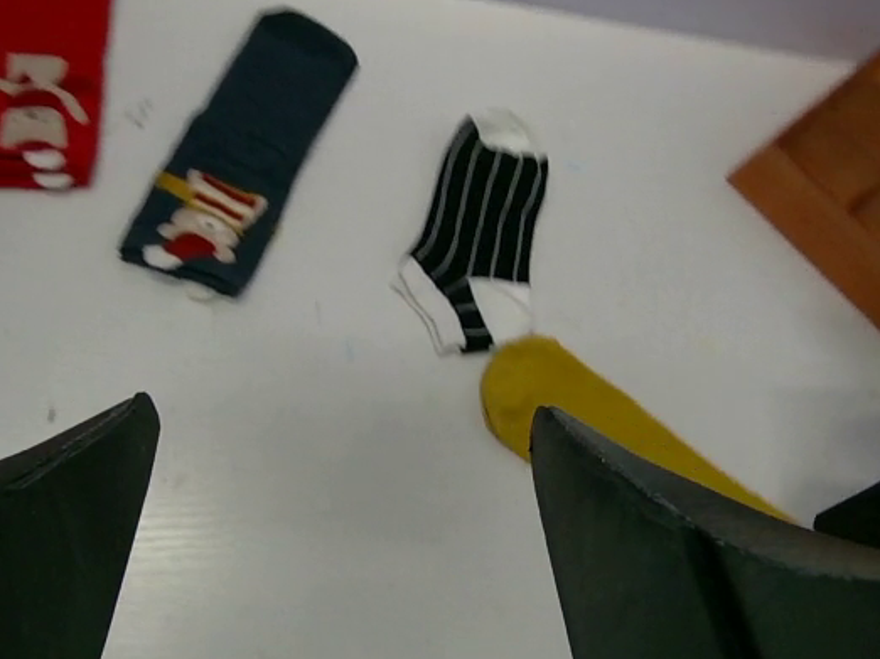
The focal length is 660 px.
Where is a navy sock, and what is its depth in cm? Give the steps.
Position in the image: (204, 225)
Edge pixels: (188, 125), (294, 177)
Span in pixels = √((294 - 188)² + (177 - 125)²) = 118 px
Actual span ≈ 7.9 cm
Depth = focal length × actual span / span in pixels = 660 × 7.9 / 118 = 44.2 cm
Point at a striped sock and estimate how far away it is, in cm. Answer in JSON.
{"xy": [462, 277], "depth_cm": 44.5}
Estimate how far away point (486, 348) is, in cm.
43.3
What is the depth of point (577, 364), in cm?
44.4
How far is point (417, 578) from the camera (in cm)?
37.1
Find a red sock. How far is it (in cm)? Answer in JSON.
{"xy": [36, 81], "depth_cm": 42.7}
